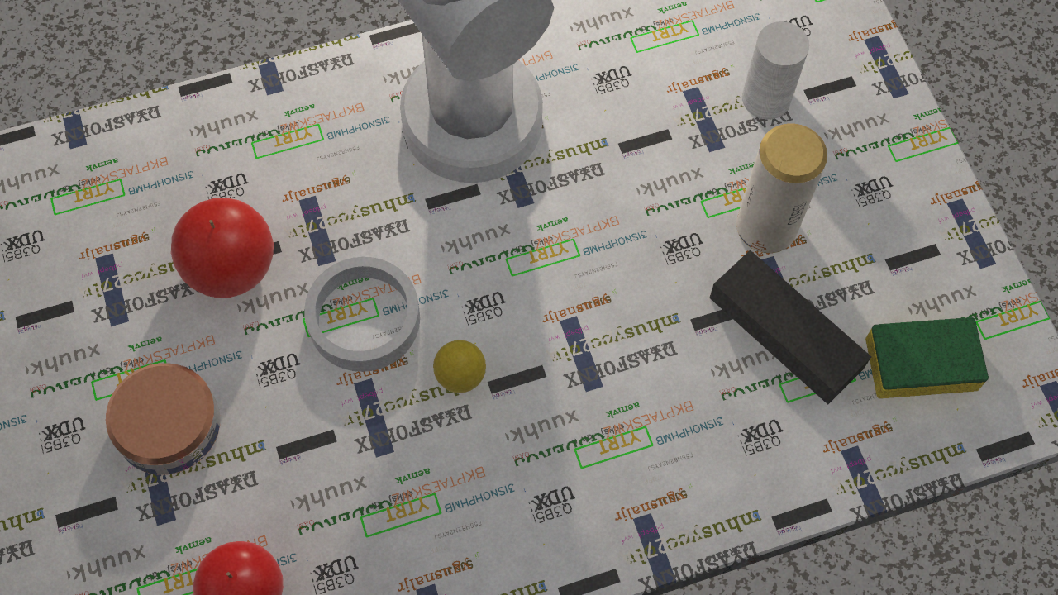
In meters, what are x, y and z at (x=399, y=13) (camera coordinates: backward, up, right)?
(-2.301, 0.465, -0.212)

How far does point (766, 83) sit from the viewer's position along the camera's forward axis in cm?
121.0

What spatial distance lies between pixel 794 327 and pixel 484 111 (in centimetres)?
31.2

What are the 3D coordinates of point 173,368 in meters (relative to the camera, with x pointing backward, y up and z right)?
(-1.121, -0.057, -0.283)

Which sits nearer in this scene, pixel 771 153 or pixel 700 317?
pixel 771 153

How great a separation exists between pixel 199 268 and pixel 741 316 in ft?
1.454

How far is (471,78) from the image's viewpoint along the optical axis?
108.3cm

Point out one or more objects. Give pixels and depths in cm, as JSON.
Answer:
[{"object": "ball", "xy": [459, 366], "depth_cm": 111.7}, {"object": "cylinder", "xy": [774, 69], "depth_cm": 118.8}]

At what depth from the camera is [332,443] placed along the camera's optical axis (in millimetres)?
1134

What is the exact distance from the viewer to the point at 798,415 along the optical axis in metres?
1.147

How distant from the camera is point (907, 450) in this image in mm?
1135

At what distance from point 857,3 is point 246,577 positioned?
0.757 metres

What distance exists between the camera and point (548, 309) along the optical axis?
1.183 metres

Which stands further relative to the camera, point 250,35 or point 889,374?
point 250,35

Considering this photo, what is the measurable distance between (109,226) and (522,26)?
413mm

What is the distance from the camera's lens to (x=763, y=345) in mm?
1169

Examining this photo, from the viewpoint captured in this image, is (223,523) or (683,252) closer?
(223,523)

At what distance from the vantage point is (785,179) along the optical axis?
42.77 inches
